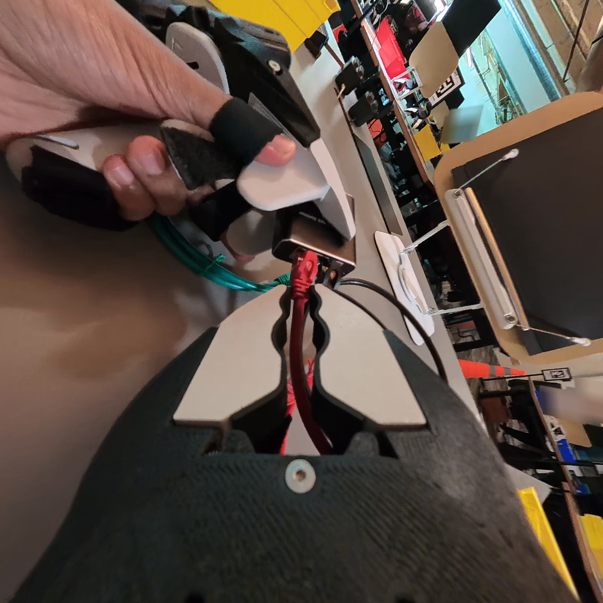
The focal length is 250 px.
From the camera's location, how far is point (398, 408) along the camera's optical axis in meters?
0.068

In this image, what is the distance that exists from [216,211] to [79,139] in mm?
68

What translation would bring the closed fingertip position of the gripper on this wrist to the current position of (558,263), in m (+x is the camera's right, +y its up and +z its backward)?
(0.346, 0.043, -0.195)

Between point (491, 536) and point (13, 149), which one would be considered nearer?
point (491, 536)

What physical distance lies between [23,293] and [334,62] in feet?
2.888

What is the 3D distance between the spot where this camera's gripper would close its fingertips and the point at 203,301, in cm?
7.3

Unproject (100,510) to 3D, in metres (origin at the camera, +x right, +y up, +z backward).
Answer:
(-0.038, -0.040, -0.048)

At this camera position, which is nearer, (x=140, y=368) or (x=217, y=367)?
(x=217, y=367)

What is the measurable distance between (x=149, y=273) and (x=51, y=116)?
7.7 centimetres

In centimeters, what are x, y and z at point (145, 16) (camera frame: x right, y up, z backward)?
(-8.2, 15.1, -13.4)

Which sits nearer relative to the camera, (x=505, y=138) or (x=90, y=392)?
(x=90, y=392)

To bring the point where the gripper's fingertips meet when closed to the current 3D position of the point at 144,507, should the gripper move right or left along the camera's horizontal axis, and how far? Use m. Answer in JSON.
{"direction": "left", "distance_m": 0.028}

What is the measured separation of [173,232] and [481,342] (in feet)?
7.008

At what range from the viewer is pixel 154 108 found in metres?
0.105

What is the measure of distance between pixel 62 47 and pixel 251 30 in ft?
0.460

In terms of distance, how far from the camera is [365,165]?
0.581 m

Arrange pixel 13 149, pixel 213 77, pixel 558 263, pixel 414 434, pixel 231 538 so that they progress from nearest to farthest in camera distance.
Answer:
pixel 231 538, pixel 414 434, pixel 13 149, pixel 213 77, pixel 558 263

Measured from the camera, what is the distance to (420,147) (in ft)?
5.776

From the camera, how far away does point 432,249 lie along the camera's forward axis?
2.158 m

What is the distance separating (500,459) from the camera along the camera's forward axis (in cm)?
5.8

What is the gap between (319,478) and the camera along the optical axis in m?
0.051

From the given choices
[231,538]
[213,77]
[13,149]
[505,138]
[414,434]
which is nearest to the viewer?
[231,538]

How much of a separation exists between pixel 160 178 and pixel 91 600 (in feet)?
0.429

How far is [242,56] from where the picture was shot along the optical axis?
0.399 ft

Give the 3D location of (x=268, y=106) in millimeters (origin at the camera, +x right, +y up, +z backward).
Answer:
(-16, 98, -127)

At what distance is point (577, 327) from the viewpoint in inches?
13.13

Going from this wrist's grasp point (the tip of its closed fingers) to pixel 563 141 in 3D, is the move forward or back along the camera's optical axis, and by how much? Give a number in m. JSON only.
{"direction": "forward", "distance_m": 0.201}
